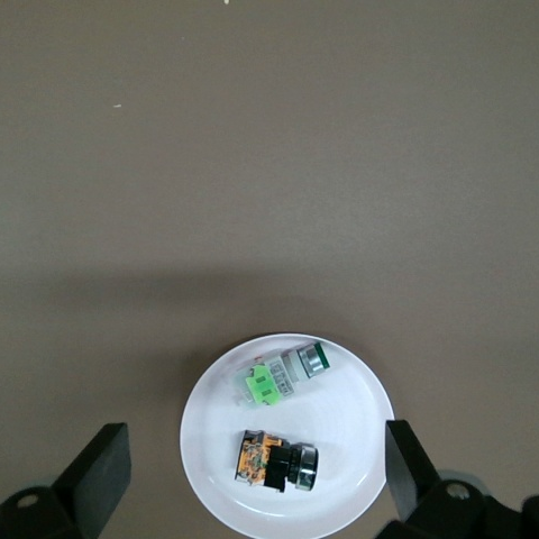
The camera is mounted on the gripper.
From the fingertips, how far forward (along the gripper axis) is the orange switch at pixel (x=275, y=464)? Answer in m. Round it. 0.18 m.
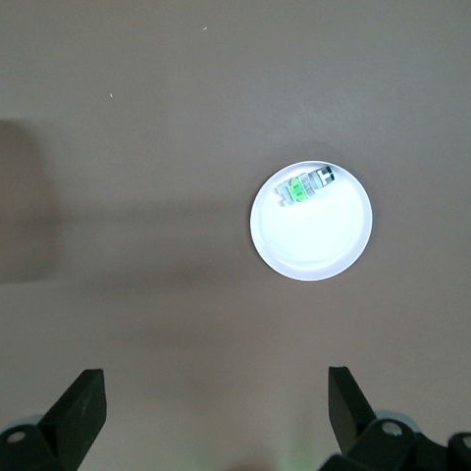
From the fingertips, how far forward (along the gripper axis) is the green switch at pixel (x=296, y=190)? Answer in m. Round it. 0.40 m.
